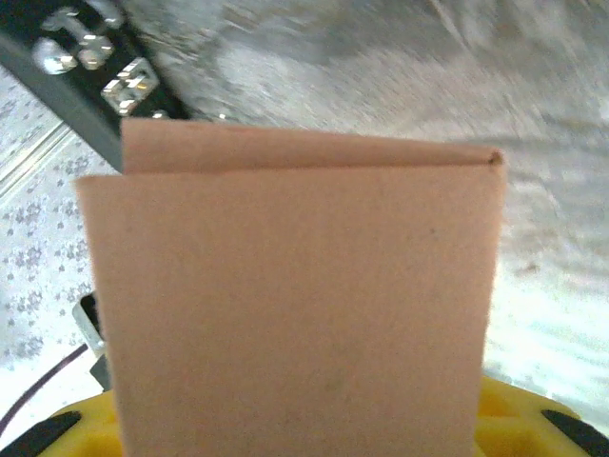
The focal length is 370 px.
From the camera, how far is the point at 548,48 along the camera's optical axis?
10.6 centimetres

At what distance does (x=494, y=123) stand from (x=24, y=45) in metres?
0.281

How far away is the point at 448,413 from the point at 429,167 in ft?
0.121

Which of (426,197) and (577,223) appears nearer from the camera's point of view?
(426,197)

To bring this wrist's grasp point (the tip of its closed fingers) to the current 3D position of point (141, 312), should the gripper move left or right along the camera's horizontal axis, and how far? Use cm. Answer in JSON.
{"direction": "left", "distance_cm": 2.2}

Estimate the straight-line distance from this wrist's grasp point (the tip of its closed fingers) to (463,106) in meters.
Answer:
0.113

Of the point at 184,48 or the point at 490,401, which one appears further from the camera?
the point at 184,48

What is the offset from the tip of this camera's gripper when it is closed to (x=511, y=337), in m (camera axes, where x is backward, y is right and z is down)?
(-0.218, 0.173, 0.056)

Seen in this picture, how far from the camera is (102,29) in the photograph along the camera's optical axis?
0.243 metres

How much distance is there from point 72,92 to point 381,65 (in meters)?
0.219

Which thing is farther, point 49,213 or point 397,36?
point 49,213

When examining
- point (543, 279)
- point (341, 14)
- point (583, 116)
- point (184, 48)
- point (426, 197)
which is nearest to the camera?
point (426, 197)

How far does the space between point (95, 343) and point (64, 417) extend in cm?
27.0

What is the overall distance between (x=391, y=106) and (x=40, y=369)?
0.837 metres

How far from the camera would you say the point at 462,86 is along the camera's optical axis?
0.444 feet

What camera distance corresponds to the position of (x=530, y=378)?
373mm

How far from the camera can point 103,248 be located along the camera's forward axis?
0.149 feet

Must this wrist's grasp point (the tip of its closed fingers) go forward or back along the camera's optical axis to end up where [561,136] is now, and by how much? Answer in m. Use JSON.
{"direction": "forward", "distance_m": 0.034}

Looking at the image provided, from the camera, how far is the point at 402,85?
0.506 feet

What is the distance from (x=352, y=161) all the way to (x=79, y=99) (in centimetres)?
28.0

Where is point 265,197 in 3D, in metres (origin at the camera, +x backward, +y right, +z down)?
(-0.047, -0.005, -0.004)

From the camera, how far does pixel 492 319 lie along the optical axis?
0.305m

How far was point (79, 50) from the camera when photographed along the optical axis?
0.779ft

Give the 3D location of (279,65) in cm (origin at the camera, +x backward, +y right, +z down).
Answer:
(-19.6, -1.4, -8.7)

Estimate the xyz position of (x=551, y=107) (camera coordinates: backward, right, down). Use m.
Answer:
(-0.121, 0.080, -0.040)

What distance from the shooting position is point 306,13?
15.4cm

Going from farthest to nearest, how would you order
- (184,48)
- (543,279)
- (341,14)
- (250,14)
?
(184,48) > (543,279) > (250,14) > (341,14)
